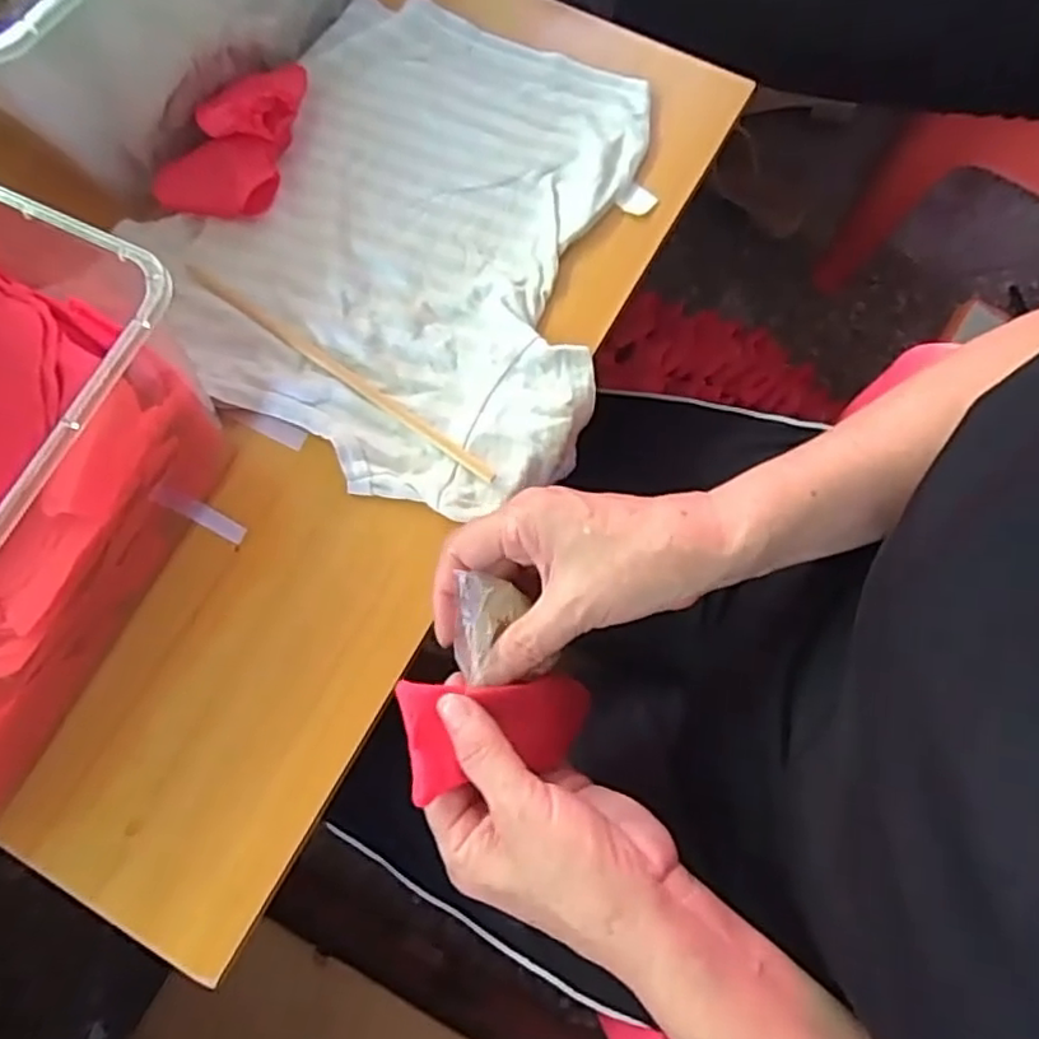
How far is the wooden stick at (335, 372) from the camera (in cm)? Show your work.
Opposite edges: (189, 267), (495, 478)
Real size ~ 21.0 cm
Apparent size = sqrt((495 - 189)**2 + (478 - 267)**2) = 372 px
Focal length ~ 770 px
Depth = focal length * real size / apparent size = 770 * 21.0 / 372 = 43.5 cm
